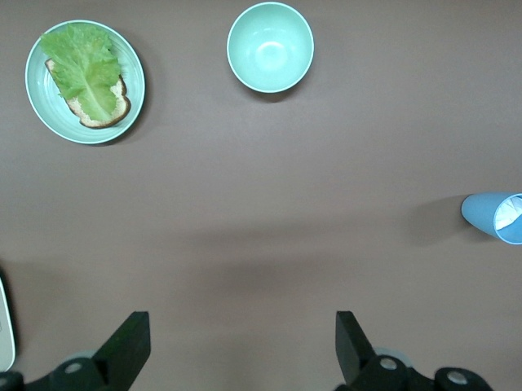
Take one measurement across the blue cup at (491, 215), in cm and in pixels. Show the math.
Actual span ≈ 7.2 cm
Opposite edges: (491, 192), (491, 235)
Apparent span = 235 − 192 = 43 px
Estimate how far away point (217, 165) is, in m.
0.572
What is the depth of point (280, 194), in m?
0.578
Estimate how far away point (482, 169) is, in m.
0.568
